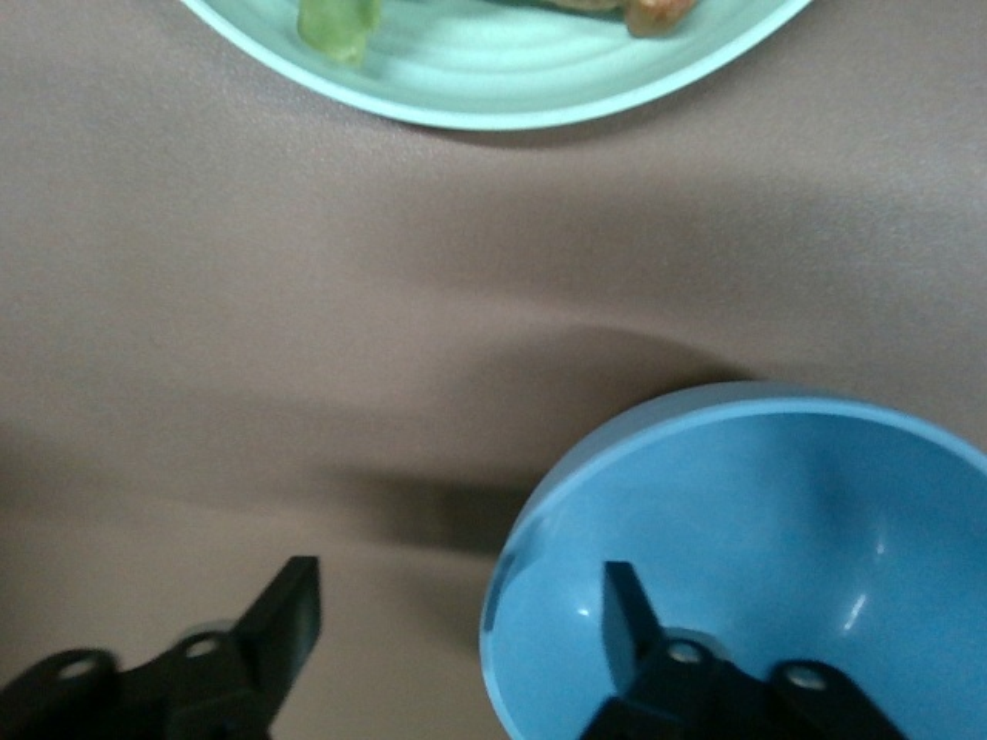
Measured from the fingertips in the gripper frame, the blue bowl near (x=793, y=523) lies 10.3 cm to the right, 1.4 cm up and 2.5 cm forward.
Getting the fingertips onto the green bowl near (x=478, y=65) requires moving 0.6 cm to the right, 14.0 cm up and 0.6 cm back.
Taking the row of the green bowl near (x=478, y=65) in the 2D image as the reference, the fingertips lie below it.
